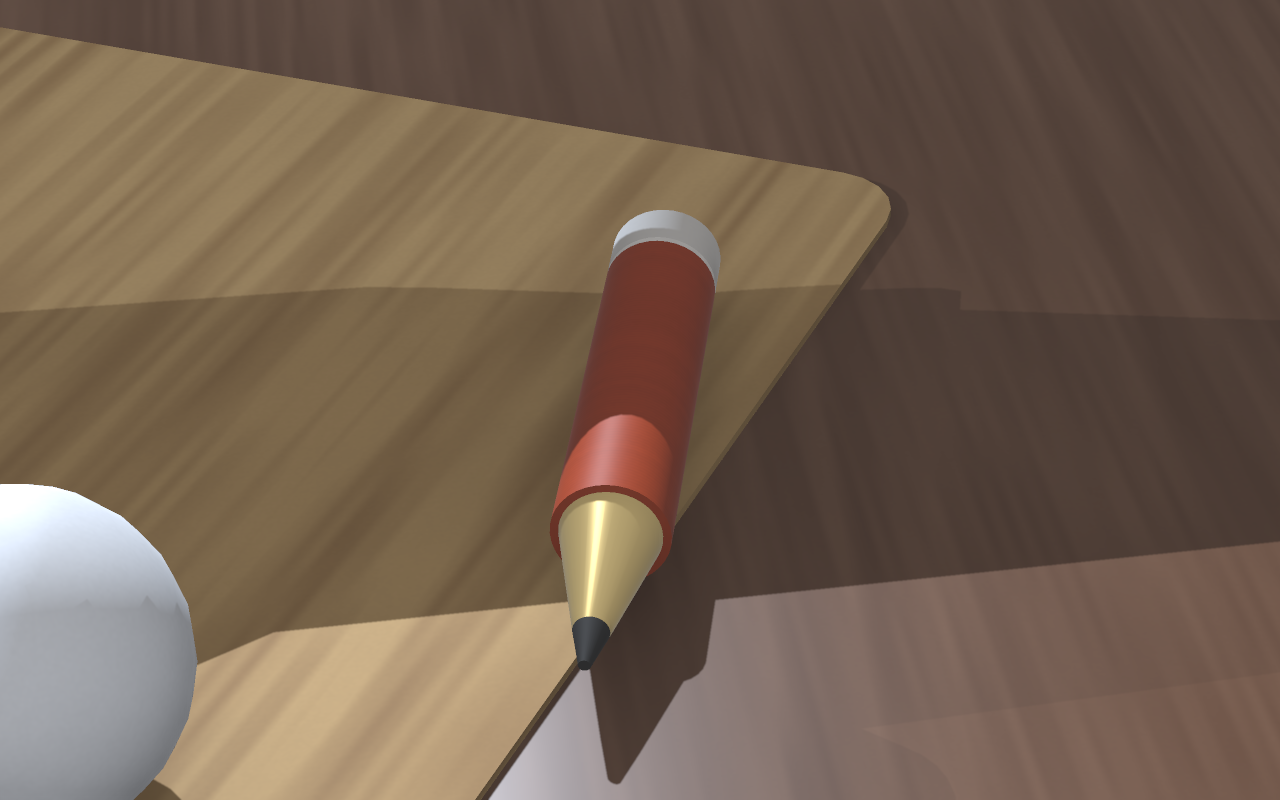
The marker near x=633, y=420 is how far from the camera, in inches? 16.3 inches.
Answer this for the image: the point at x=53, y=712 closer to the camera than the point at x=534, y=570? Yes.
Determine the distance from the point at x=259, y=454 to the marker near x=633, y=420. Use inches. 2.3 inches.
